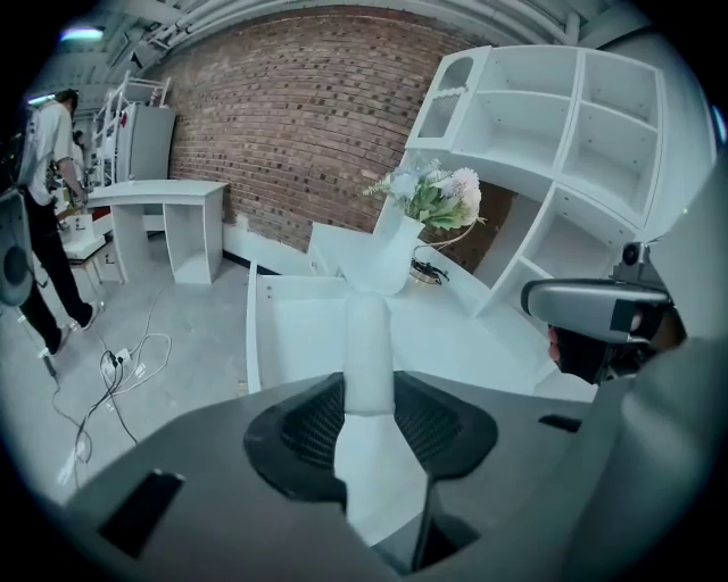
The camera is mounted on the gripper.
Would you say the point near (366, 351) sits under 30 centimetres away from the camera? Reply YES or NO.

YES

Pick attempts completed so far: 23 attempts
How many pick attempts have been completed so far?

So far, 23 attempts have been completed.

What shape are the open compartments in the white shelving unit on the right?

They are roughly rectangular, though the wide lens makes them look bent.

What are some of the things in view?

There is a vase of flowers, white shelving, a white desk, a brick wall, cables on the floor and a person standing at the left.

How far away from the viewer does the point at (229, 293) sit in cm?

117.9

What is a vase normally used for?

It is normally used to hold and display flowers.

